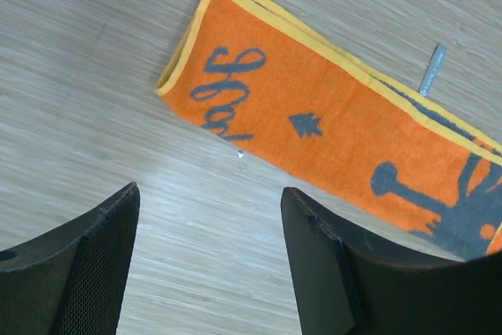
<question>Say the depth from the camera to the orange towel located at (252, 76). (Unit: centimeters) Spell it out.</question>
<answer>thirty-two centimetres</answer>
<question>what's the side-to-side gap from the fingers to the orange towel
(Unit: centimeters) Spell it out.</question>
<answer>three centimetres to the right</answer>
